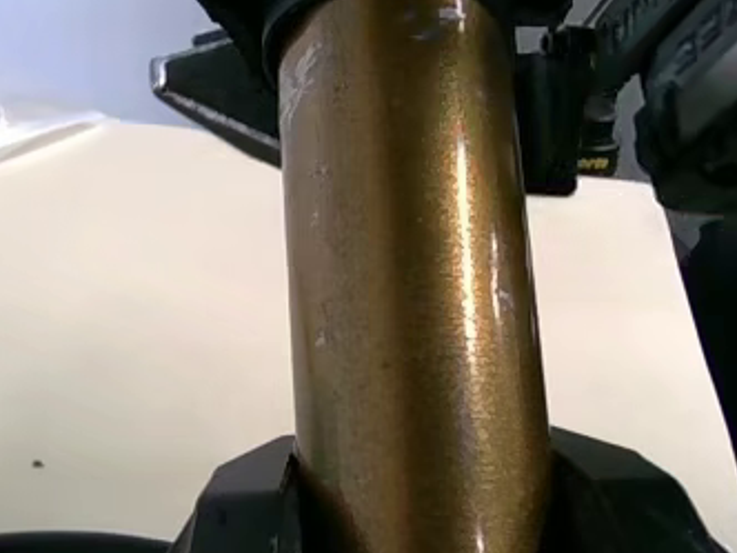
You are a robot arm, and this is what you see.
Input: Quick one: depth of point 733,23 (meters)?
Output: 0.101 meters
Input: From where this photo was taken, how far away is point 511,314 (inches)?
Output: 3.2 inches
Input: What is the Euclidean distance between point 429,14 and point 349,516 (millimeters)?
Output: 47 millimeters
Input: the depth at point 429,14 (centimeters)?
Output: 8.6 centimeters
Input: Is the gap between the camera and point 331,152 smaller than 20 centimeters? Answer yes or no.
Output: yes
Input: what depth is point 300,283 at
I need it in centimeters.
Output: 8.5 centimeters
